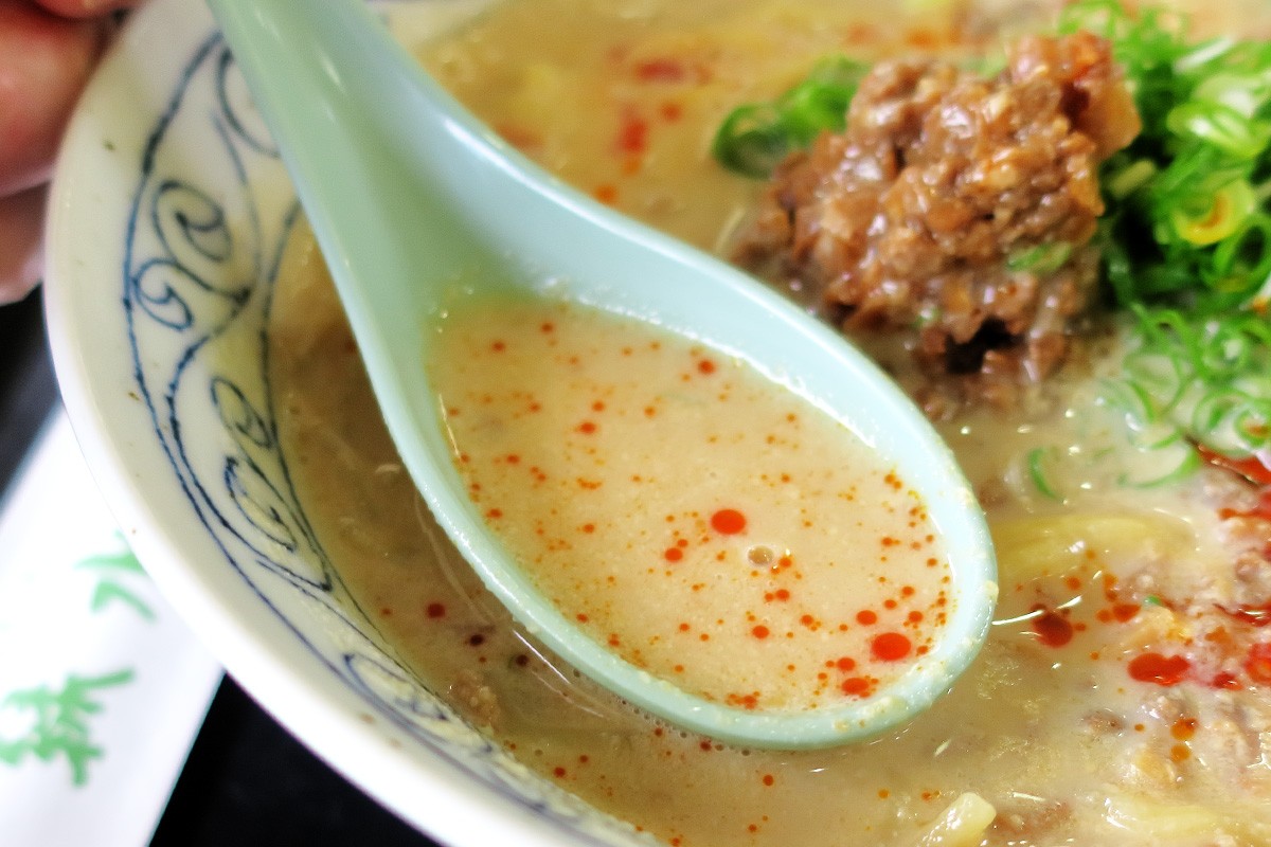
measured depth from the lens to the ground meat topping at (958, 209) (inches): 8
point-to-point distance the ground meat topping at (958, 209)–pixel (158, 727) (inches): 5
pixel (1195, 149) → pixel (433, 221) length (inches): 4
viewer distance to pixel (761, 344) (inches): 8
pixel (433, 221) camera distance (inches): 8
